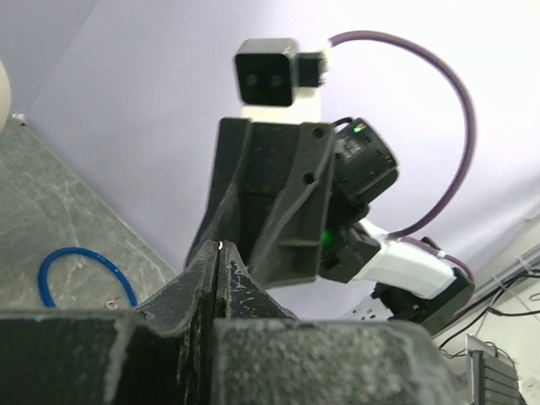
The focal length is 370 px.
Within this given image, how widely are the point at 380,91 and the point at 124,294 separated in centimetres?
64.2

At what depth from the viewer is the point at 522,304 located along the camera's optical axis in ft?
2.624

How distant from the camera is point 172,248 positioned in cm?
87.7

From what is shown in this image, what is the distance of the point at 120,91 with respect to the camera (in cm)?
79.7

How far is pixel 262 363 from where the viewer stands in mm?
31

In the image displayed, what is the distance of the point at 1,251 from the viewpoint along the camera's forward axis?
518 millimetres

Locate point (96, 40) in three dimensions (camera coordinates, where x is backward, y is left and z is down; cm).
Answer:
(-77.5, 38.6, -36.0)

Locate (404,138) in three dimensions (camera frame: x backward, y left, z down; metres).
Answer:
(-0.783, -0.276, -0.132)

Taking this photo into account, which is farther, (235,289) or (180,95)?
(180,95)

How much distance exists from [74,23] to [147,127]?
0.267 metres

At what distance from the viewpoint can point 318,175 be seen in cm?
22.4

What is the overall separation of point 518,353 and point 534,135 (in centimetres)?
61.3

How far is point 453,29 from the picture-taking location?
0.728m

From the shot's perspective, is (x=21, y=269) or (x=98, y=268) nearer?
(x=21, y=269)

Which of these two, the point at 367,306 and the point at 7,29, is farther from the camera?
the point at 7,29

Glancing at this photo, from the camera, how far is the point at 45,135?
0.842 m

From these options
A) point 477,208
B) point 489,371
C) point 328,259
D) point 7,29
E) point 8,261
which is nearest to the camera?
point 328,259

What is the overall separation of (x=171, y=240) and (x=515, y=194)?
29.99 inches

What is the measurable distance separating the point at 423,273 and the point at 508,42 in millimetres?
543

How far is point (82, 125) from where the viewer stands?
2.709 feet

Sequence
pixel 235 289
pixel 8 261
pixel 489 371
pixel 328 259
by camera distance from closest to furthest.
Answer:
pixel 235 289 < pixel 328 259 < pixel 8 261 < pixel 489 371

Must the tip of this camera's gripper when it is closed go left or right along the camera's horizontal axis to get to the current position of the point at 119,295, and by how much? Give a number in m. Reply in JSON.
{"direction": "left", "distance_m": 0.256}

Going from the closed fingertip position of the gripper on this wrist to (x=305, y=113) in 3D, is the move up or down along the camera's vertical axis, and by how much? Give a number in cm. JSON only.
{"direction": "up", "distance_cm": 8.2}

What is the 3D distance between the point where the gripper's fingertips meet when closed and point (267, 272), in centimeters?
5.5

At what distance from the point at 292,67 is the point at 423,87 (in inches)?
23.70

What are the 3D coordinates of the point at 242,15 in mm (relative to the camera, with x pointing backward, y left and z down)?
(-736, 57, -379)

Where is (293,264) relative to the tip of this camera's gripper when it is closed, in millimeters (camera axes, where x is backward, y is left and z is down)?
(-84, -34, 21)
